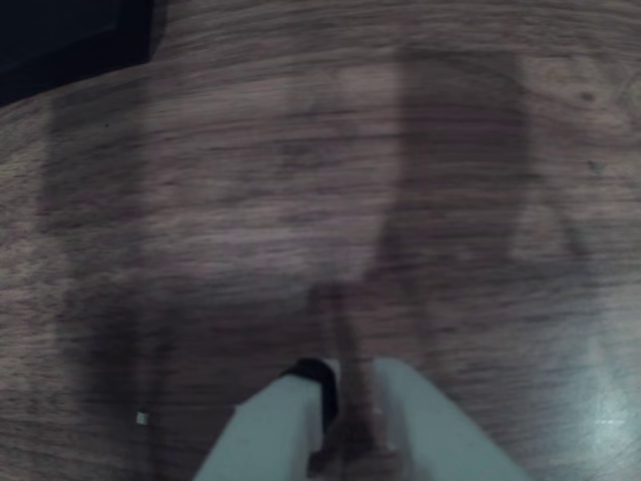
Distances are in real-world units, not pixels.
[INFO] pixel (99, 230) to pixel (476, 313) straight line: 117 millimetres
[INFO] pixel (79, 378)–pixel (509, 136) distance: 156 millimetres
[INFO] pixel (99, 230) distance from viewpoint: 136 millimetres
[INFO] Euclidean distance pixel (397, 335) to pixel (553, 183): 66 millimetres
